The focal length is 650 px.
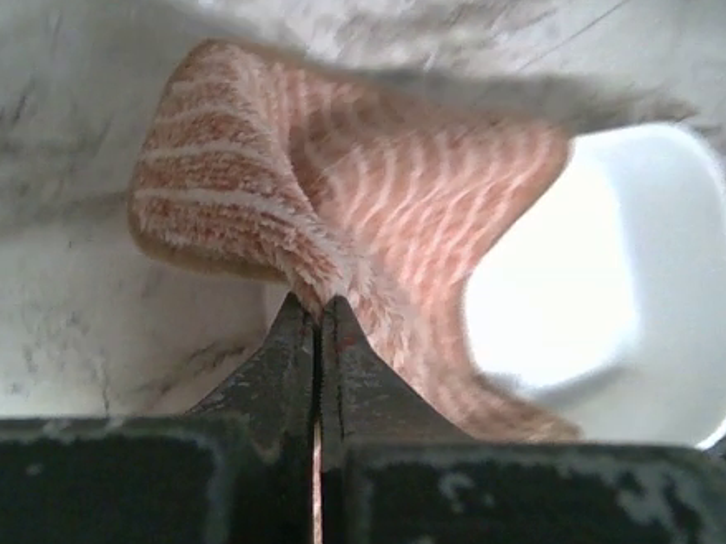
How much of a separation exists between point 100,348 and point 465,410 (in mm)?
173

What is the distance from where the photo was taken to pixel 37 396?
0.249 meters

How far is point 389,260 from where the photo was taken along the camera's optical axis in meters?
0.275

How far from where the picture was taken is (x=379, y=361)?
0.339 feet

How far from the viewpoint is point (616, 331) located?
0.391 m

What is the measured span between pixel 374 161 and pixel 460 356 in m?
0.123

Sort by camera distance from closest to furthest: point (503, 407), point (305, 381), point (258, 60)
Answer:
point (305, 381), point (258, 60), point (503, 407)

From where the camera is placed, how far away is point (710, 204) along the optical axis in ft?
1.111

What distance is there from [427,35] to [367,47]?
0.117 feet

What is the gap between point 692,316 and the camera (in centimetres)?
38.2

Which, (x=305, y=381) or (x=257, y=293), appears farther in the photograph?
(x=257, y=293)

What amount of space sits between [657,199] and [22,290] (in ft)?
1.044

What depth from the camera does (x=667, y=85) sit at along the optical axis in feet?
1.330

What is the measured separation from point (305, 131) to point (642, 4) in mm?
264

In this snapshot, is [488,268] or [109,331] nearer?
[109,331]

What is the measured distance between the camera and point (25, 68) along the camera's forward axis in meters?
0.241

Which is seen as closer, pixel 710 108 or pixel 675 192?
pixel 675 192

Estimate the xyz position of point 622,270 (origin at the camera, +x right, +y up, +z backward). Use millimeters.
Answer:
(153, 1, -391)

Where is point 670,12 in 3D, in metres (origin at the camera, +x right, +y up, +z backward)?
(0.194, 0.163, -0.405)

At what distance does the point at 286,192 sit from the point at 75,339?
0.148 metres

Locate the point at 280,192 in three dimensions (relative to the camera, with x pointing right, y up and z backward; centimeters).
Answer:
(-2.0, 1.9, -15.2)

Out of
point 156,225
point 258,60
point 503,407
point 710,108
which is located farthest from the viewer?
point 710,108

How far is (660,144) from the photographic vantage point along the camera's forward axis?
32.2cm
